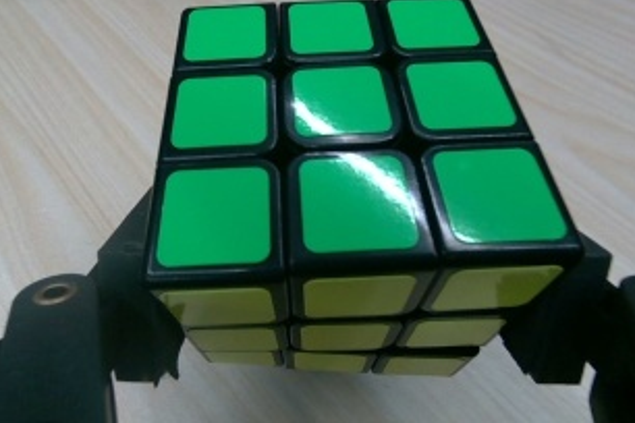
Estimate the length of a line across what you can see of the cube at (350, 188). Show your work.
Physical size ≈ 5.5 cm
Edge pixels: (153, 195), (553, 181)
Size in the image = sqrt((553 - 153)^2 + (195 - 181)^2) = 400 px
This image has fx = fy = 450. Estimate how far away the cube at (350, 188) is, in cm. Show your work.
Distance from the camera = focal length * physical size / size in the image = 450 * 5.5 / 400 = 6.2 cm
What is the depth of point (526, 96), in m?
0.20
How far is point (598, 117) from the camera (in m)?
0.20
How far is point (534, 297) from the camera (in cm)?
6.5
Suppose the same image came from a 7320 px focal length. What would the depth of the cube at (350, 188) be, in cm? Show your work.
Distance from the camera = focal length * physical size / size in the image = 7320 * 5.5 / 400 = 100.7 cm
